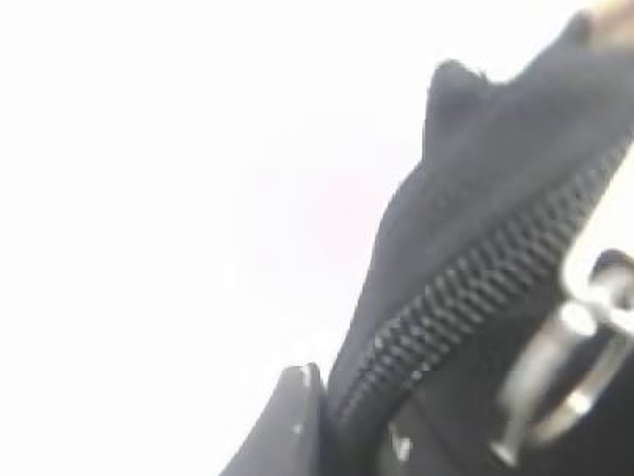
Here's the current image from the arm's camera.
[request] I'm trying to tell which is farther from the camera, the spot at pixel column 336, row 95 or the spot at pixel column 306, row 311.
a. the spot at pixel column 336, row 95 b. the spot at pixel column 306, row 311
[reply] a
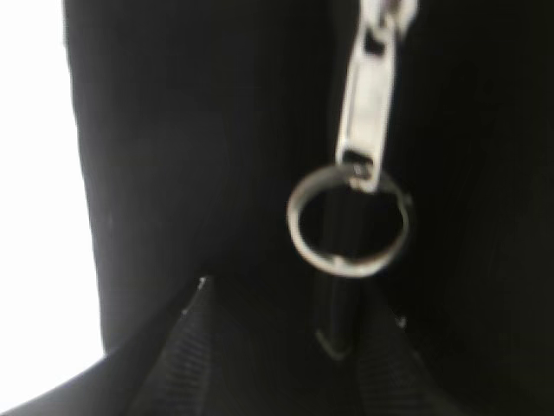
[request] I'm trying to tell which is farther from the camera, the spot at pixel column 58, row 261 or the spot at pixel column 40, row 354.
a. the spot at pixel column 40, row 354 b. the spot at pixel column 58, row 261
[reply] b
